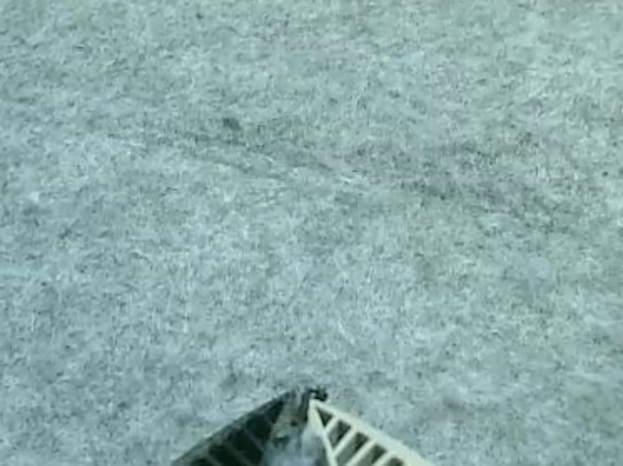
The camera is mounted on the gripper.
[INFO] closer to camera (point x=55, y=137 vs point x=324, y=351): point x=324, y=351
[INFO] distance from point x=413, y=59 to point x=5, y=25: 0.139 meters
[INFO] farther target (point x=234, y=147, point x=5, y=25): point x=5, y=25
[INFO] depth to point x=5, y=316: 0.201 meters
